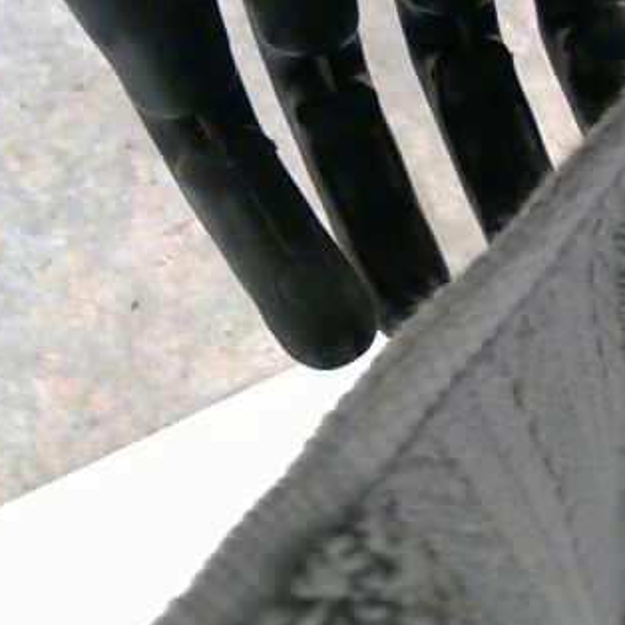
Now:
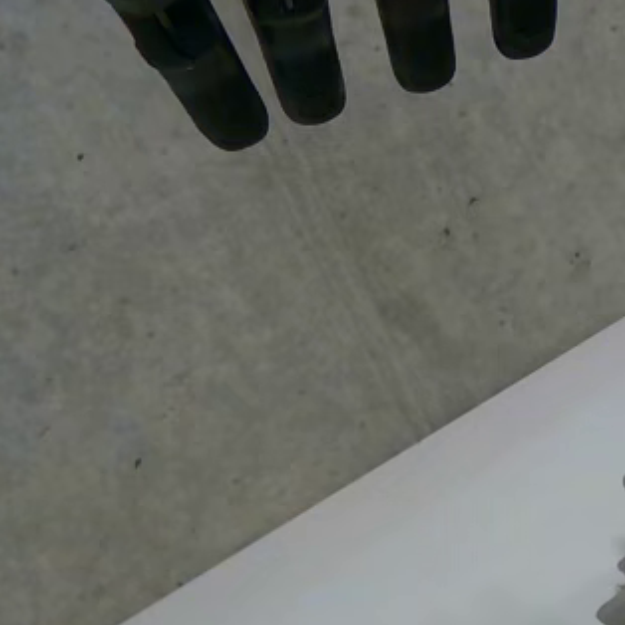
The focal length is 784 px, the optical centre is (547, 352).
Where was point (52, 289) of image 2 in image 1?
[59, 126]
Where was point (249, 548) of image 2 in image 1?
[237, 397]
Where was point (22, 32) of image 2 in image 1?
out of view
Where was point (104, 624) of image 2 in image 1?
[96, 453]
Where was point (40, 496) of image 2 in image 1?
[40, 326]
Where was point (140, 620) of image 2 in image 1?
[130, 451]
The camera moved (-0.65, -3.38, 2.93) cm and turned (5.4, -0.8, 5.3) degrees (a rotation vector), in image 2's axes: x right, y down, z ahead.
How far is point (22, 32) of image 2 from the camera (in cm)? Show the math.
Same point in image 1: out of view, so can't triangulate
Estimated depth: about 55.1 cm
